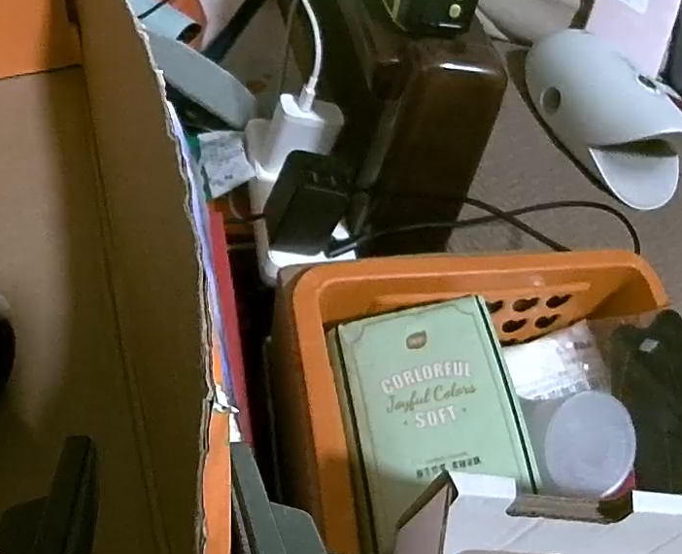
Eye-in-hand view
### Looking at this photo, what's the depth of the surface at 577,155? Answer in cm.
58.6

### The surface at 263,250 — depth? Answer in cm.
43.0

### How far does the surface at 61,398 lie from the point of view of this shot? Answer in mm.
171

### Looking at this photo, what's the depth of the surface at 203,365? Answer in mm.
102

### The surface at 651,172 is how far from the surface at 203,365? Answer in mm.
642

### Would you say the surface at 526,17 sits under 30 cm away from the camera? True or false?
False.

